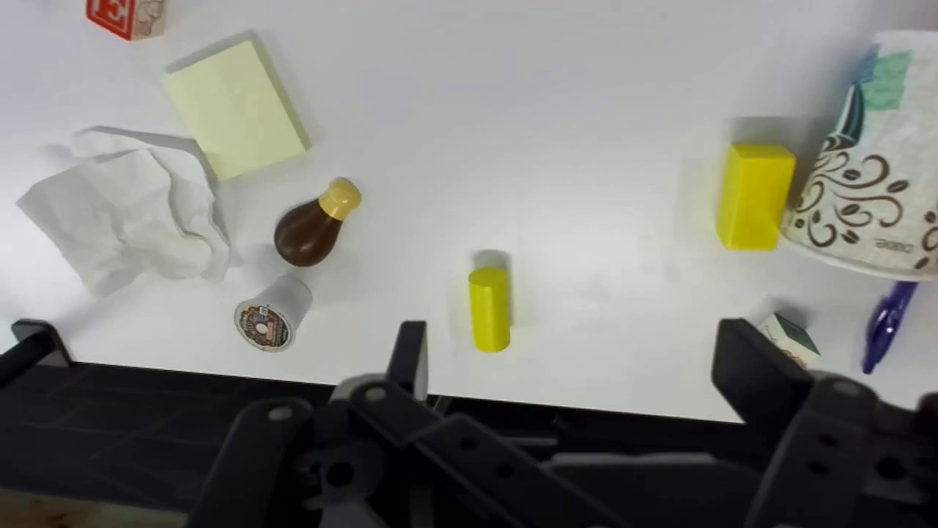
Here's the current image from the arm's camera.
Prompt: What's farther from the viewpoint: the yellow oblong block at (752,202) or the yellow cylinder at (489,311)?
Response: The yellow cylinder.

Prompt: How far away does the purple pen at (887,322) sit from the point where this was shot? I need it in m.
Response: 0.37 m.

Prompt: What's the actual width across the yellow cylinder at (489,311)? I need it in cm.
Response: 3 cm.

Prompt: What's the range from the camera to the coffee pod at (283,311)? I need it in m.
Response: 0.40 m.

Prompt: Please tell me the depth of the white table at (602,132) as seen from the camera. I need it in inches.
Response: 14 in.

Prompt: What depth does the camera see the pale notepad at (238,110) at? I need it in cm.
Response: 36 cm.

